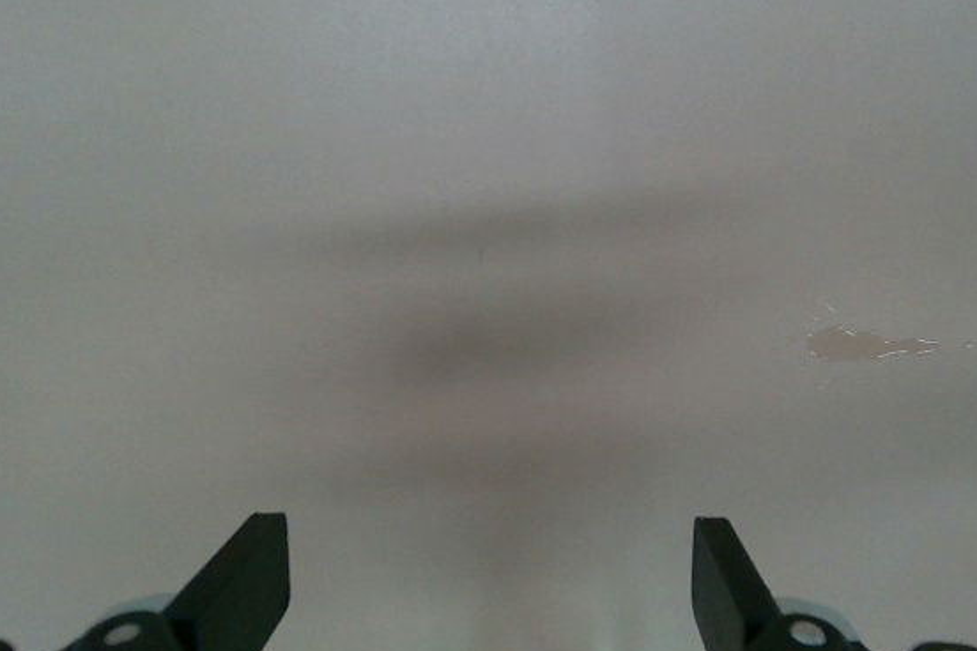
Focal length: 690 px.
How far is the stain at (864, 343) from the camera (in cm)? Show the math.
True span ~ 11.4 cm
Endpoints: (807, 343), (937, 343)
Span in pixels = 937 - 807 = 130 px
Depth = focal length * true span / span in pixels = 690 * 11.4 / 130 = 60.5 cm
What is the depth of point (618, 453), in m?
0.599
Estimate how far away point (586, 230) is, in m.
0.540
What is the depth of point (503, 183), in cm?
52.6
